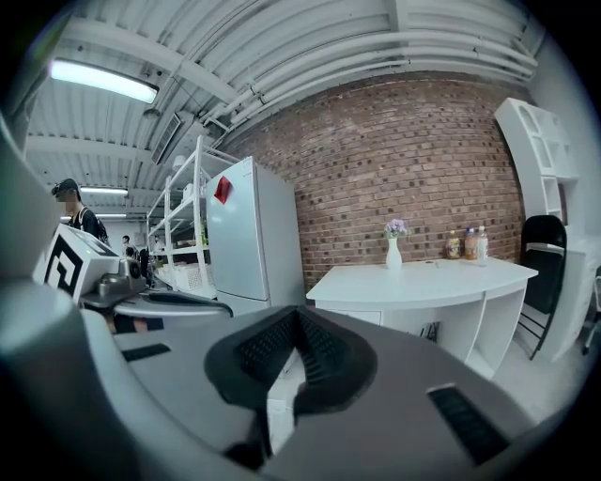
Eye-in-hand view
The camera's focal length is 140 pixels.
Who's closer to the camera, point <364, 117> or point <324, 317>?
Point <324, 317>.
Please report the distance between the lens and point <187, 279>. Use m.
About 1.111 meters.
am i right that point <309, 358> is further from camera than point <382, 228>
No.
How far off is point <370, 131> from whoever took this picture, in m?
About 0.955 meters.
